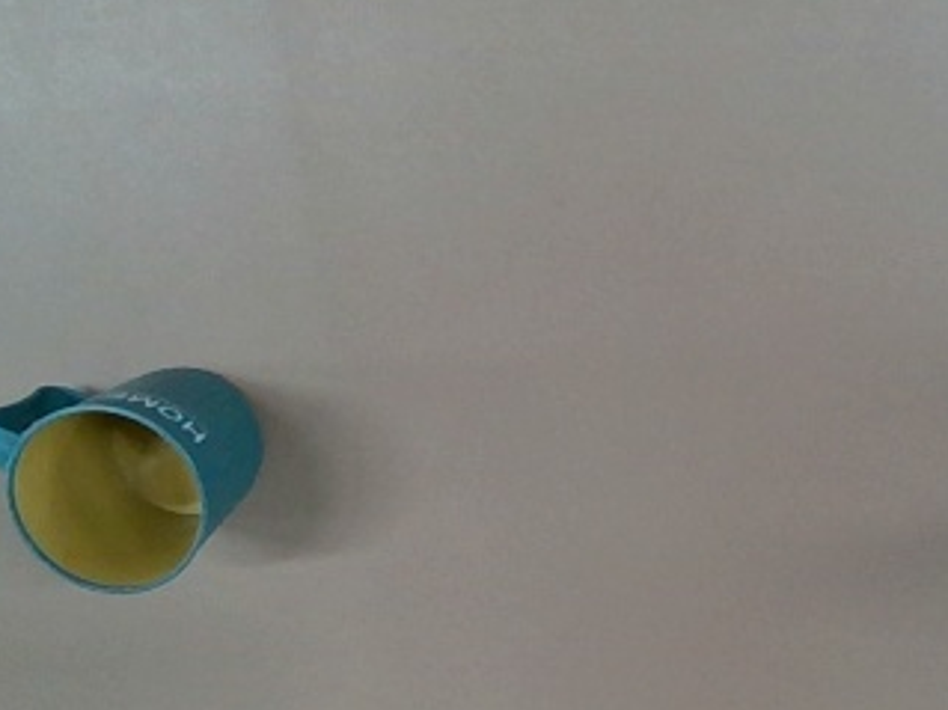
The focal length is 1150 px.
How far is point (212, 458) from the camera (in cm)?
49.0
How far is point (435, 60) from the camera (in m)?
0.52
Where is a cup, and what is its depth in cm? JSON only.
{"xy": [132, 470], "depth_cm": 55.8}
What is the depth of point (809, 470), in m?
0.57
